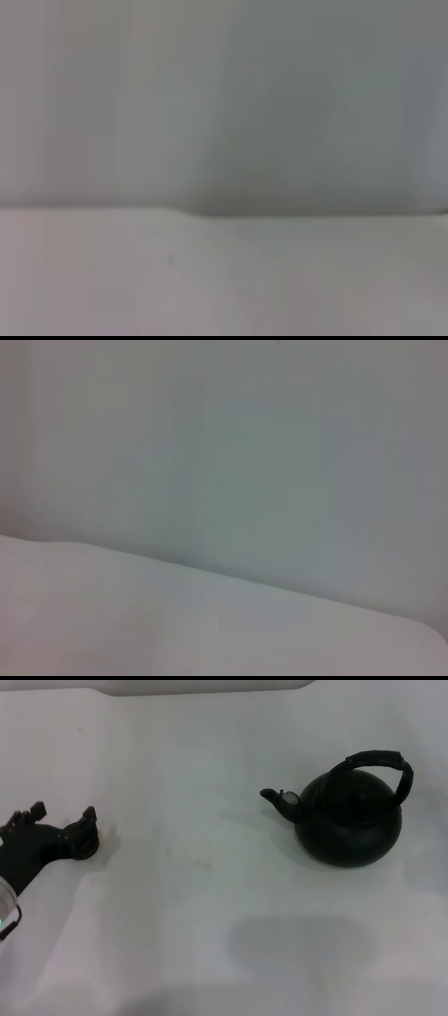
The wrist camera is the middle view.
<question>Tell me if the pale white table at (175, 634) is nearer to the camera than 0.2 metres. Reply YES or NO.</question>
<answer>NO</answer>
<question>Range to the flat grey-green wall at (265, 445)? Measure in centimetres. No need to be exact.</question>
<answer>42</answer>
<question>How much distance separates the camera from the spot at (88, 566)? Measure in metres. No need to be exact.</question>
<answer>0.43</answer>
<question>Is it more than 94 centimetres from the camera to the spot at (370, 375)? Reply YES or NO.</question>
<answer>NO</answer>
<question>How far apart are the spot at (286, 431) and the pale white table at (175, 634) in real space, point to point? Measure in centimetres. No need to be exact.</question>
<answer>22</answer>
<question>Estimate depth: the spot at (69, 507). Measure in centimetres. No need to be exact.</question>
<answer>47</answer>
